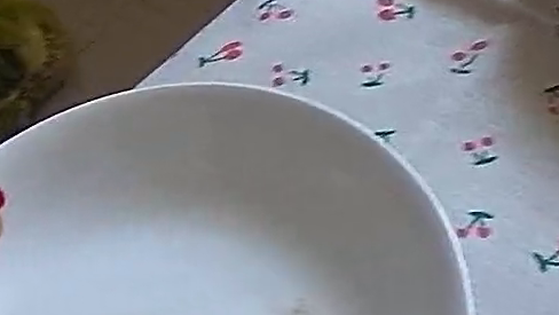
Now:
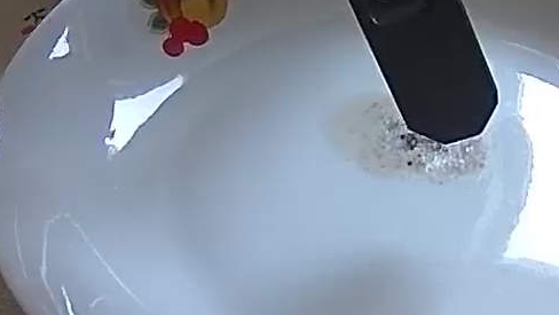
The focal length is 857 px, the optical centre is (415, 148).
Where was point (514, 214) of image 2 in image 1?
out of view
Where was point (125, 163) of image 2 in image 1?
out of view
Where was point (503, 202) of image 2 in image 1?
out of view
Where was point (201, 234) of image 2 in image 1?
out of view
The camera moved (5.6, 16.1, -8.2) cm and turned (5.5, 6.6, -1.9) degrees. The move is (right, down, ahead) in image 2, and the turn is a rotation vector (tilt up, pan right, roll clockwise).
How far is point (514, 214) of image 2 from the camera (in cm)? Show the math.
Same point in image 1: out of view, so can't triangulate
Estimated depth ≈ 16.6 cm
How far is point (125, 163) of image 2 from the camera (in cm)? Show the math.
Same point in image 1: out of view, so can't triangulate
Estimated depth ≈ 16.6 cm
